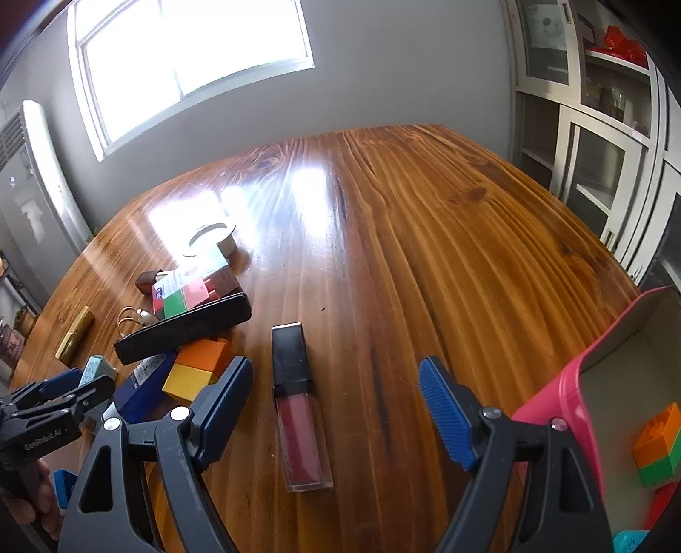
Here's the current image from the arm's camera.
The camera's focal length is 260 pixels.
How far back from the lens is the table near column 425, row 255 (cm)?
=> 20.5 cm
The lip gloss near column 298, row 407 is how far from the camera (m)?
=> 0.116 m
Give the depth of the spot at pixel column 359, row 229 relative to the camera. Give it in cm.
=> 24.4 cm
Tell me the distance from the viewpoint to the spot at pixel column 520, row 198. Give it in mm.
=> 253 mm
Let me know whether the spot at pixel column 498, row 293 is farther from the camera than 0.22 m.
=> no
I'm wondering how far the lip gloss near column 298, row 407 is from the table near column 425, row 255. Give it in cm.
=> 15.4 cm
